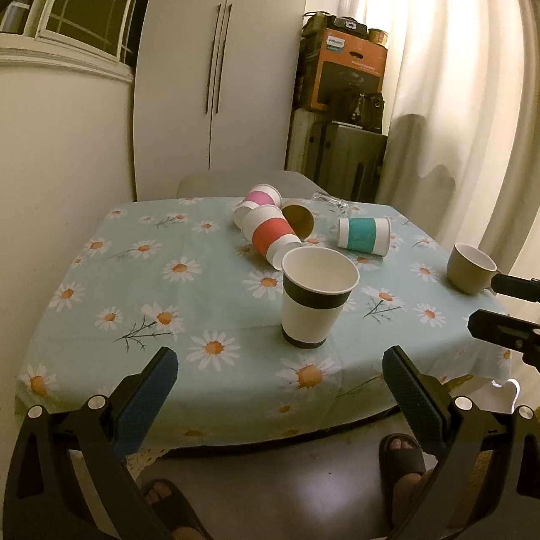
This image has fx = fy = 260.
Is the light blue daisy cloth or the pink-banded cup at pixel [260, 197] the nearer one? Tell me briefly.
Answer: Closer: the light blue daisy cloth
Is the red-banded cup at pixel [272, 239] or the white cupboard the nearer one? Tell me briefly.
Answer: Closer: the red-banded cup
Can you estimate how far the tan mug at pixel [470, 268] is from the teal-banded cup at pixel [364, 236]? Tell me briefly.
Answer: Approximately 8.1 inches.
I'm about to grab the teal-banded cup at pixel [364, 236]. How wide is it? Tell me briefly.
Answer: Just about 2.5 inches.
